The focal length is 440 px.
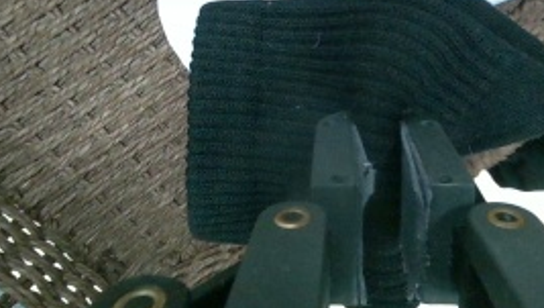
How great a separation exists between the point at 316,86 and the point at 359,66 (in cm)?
1.5

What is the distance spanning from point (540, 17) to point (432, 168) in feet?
0.597

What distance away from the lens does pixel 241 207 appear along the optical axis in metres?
0.146

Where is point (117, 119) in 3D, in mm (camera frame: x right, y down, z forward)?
(-85, -20, 261)

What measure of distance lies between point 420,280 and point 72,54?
22.9 cm

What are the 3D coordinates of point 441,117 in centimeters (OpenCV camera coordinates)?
(5.0, -1.1, 12.5)

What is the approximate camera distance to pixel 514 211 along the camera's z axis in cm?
7.0

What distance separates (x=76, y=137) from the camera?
0.862 feet

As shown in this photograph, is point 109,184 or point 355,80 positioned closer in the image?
point 355,80

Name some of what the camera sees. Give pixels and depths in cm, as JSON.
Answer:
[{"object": "black ribbed sock", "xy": [349, 68], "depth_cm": 12.5}, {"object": "basket", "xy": [23, 49], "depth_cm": 25.0}]

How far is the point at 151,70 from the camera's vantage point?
9.95 inches

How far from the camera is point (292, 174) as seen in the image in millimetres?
138

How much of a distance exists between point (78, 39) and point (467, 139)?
0.682 feet

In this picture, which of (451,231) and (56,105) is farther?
(56,105)

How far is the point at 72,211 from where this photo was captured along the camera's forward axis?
0.905 ft

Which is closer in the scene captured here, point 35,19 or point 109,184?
point 35,19

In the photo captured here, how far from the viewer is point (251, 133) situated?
0.137m

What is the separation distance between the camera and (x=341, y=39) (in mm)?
123
